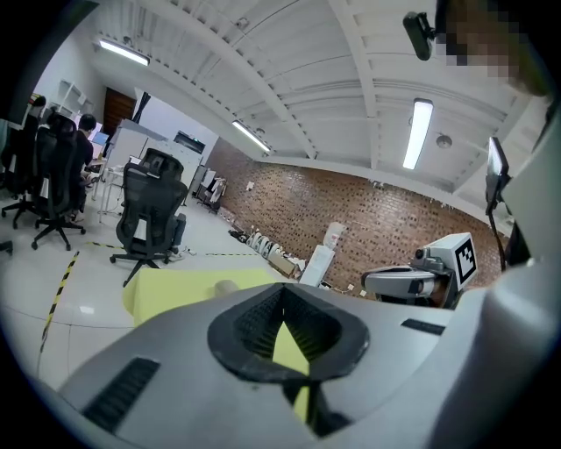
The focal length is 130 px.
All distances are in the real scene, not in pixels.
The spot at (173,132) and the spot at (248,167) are 5.43 meters apart.
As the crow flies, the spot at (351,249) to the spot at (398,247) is 0.86 meters.
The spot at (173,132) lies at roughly 5.19 meters from the camera.
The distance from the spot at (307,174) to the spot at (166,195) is 3.03 meters.
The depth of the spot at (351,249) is 2.31 meters.
